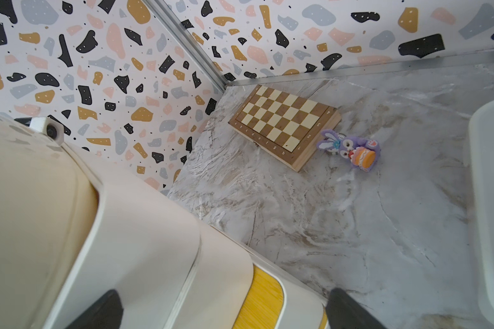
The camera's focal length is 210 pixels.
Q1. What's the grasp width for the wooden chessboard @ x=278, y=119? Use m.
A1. Approximately 0.12 metres

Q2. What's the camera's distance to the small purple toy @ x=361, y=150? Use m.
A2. Approximately 0.30 metres

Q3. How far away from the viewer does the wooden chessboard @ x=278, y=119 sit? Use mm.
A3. Approximately 444 millimetres

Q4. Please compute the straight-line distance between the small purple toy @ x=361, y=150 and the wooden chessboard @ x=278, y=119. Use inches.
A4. Approximately 7 inches

